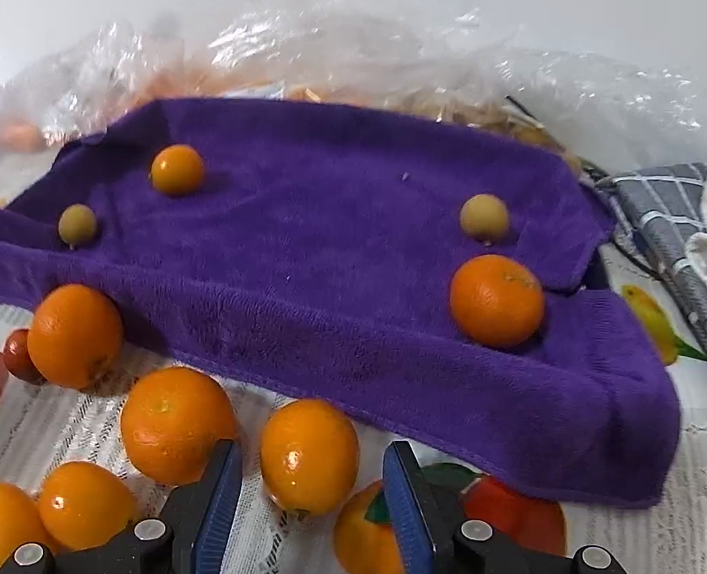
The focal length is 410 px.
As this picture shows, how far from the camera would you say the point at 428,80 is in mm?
287

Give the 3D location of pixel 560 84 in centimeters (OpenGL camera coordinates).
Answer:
(14.9, 14.8, -24.5)

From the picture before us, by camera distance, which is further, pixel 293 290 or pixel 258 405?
pixel 293 290

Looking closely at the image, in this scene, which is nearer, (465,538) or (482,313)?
(465,538)

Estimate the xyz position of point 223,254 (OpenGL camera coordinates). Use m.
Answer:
(-0.065, 0.017, -0.203)

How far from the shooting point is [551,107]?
0.299m

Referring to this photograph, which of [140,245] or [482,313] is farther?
[140,245]

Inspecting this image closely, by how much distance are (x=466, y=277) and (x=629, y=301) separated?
0.131 m

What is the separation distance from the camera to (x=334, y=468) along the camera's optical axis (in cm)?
10.9

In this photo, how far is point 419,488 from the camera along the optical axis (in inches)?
3.23

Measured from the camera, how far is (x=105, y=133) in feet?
0.804

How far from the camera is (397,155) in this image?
0.931ft

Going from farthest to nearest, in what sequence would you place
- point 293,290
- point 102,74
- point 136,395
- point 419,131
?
point 102,74, point 419,131, point 293,290, point 136,395

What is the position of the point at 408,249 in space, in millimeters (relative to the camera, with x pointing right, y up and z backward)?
(29, 20, -213)

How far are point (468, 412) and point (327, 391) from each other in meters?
0.050

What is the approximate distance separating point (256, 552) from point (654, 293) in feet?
0.892

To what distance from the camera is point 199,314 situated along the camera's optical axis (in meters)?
0.141

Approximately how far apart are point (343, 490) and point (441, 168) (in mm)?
229

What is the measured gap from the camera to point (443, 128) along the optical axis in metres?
0.273

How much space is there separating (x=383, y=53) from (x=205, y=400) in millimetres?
307

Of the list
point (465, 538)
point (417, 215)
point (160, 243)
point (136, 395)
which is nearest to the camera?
point (465, 538)

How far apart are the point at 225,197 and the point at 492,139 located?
184mm

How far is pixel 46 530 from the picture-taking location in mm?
85
